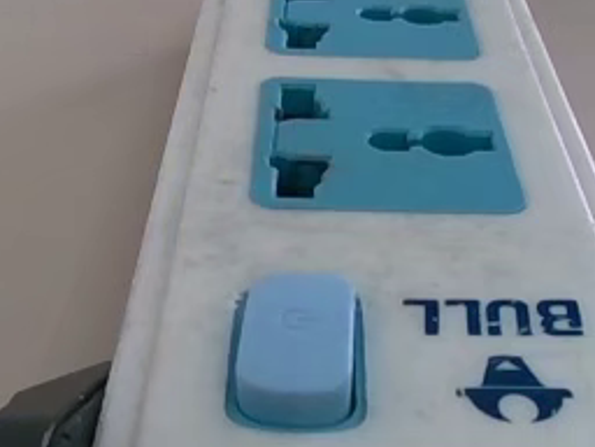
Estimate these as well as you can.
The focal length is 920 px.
Prompt: Which is shorter in length in real life, the power strip or the blue switch?
Response: blue switch

Prompt: I need the image direction: is the power strip up or down from the blue switch in this shot?
Response: down

Prompt: If the camera stays put, does the power strip need to go right or left to end up horizontally centred?
Response: left

